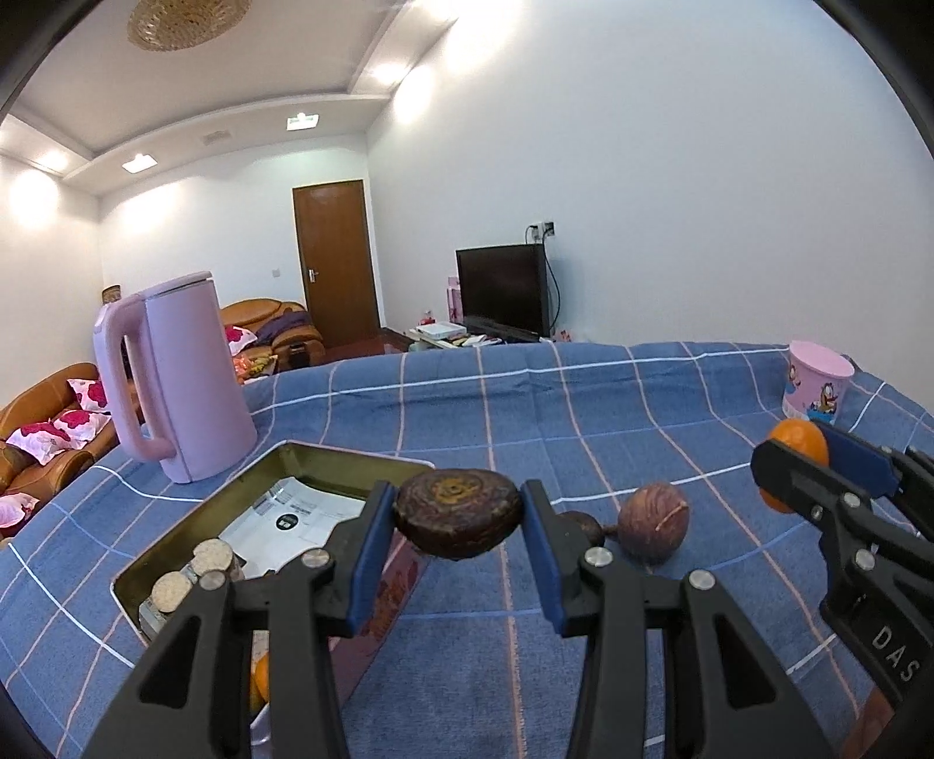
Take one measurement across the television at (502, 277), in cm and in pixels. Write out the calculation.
Actual size ≈ 42.7 cm
Edges: (500, 246), (506, 327)
Apparent size = √((506 − 500)² + (327 − 246)²) = 81 px
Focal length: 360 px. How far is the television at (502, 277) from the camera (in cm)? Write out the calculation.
Distance from the camera = focal length × actual size ÷ apparent size = 360 × 42.7 ÷ 81 = 189.8 cm
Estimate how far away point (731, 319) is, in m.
0.904
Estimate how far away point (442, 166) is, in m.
2.224
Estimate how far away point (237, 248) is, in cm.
325.6
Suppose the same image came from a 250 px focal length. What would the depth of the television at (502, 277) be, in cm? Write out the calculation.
Distance from the camera = focal length × actual size ÷ apparent size = 250 × 42.7 ÷ 81 = 131.8 cm
